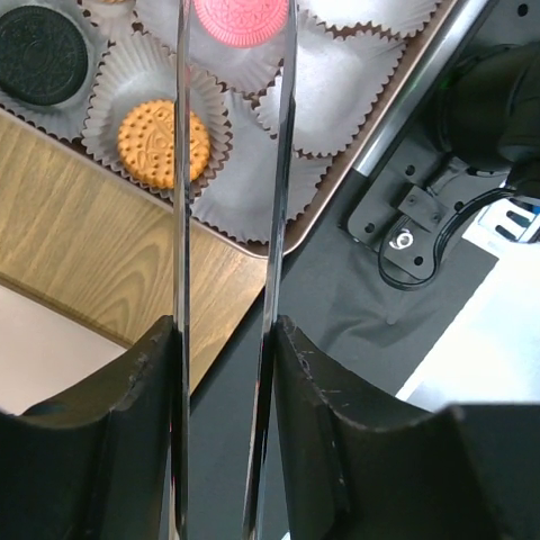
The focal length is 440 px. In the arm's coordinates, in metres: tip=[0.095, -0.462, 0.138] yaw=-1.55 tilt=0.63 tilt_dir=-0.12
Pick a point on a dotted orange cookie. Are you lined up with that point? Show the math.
Dotted orange cookie: at (147, 126)
Going straight down, the gripper lands at: (206, 251)
Error right in the picture ~ -0.030 m
Error up in the picture ~ 0.072 m
Picture right, in the arm's axes = (cos(yaw), sin(yaw)) = (cos(-1.55), sin(-1.55)) = (0.021, -1.000)
Picture up, in the arm's axes = (-sin(yaw), cos(yaw)) = (1.000, 0.021)
Move = error right * picture right + error up * picture up = -0.030 * (0.021, -1.000) + 0.072 * (1.000, 0.021) = (0.071, 0.032) m
Goal = tip + move = (0.095, -0.462) + (0.071, 0.032) = (0.166, -0.430) m
Distance to move = sqrt(0.071**2 + 0.032**2) = 0.078 m
Lined up (within 0.02 m)? 0.078 >= 0.02, so no
